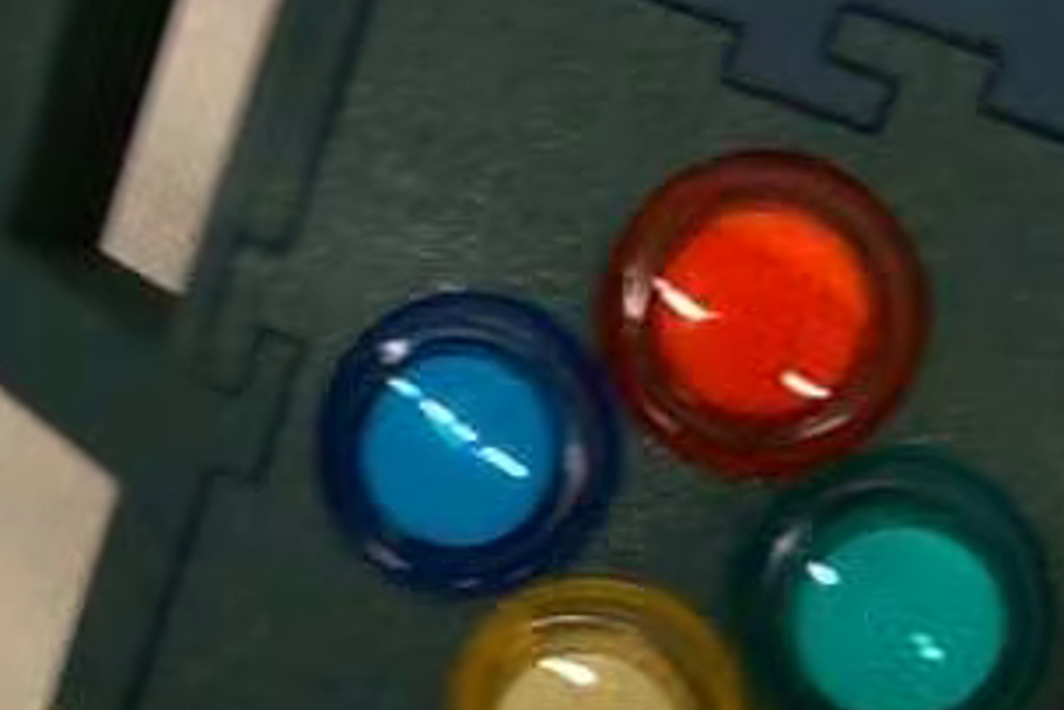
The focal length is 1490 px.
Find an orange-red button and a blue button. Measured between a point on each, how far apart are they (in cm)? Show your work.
Orange-red button: at (757, 309), depth ≈ 14.7 cm
Blue button: at (463, 438), depth ≈ 15.4 cm
Offset in the image plane ≈ 3.1 cm
Depth offset = 15.4 − 14.7 = 0.7 cm
Distance = √(offset in the image plane² + depth offset²) = √(3.1² + 0.7²) = 3.2 cm
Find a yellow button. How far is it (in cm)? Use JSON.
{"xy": [596, 697], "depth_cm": 15.6}
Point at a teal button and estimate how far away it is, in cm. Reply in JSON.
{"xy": [894, 610], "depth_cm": 14.7}
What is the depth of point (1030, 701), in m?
0.154
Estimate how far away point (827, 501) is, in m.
0.151
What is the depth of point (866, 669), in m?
0.149
